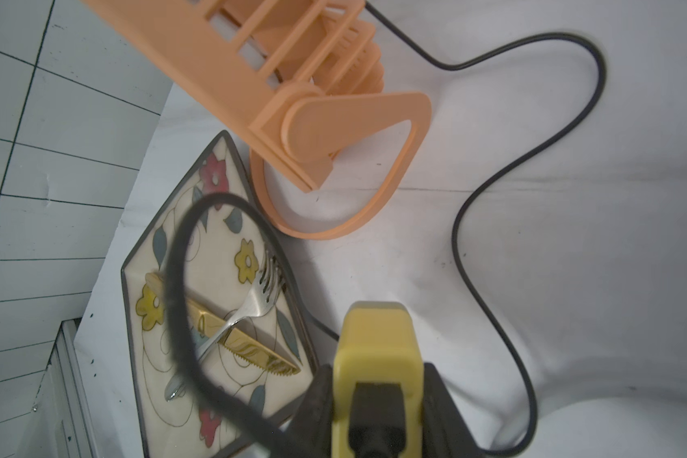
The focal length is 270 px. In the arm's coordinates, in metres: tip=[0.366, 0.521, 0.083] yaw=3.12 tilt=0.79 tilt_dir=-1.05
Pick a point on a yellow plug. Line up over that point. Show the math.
Yellow plug: at (378, 350)
Where the gripper would land: (433, 343)
Offset right in the image ≈ 0.011 m (measured in the arm's xy plane; from this camera angle, the point appears left of the landing spot)
Offset up in the image ≈ 0.013 m (measured in the arm's xy plane; from this camera angle, the point appears below the landing spot)
Image right, in the arm's axes = (cos(yaw), sin(yaw)) = (cos(3.12), sin(3.12)) = (-1.000, 0.022)
Image up, in the arm's axes = (-sin(yaw), cos(yaw)) = (-0.022, -1.000)
Move = offset right × image right + offset up × image up = 0.011 × (-1.000, 0.022) + 0.013 × (-0.022, -1.000) = (-0.011, -0.013) m
Goal = tip + move = (0.366, 0.521) + (-0.011, -0.013) = (0.355, 0.508) m
Length of the move = √((-0.011)² + (-0.013)²) = 0.017 m
Lined up to begin with (within 0.02 m)? 0.017 < 0.02, so yes
